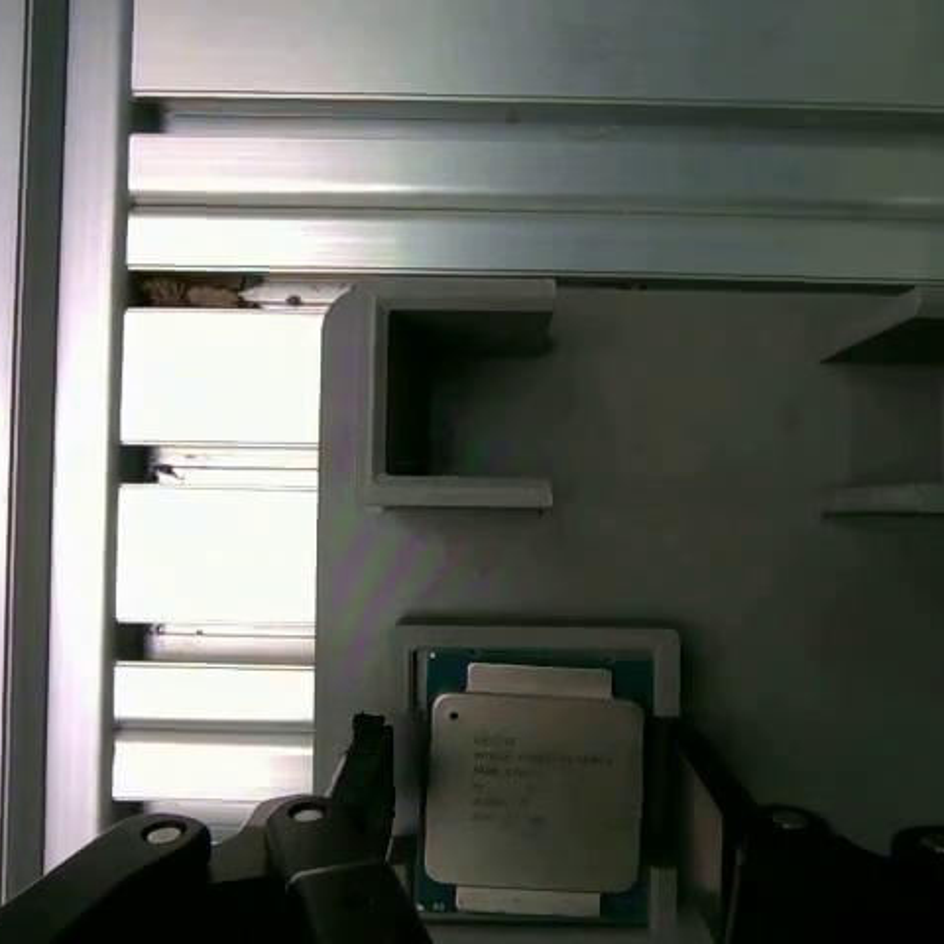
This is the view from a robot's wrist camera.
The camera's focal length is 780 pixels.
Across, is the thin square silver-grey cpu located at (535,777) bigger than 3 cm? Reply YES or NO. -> YES
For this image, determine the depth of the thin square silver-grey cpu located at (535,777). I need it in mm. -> I'd estimate 150 mm.
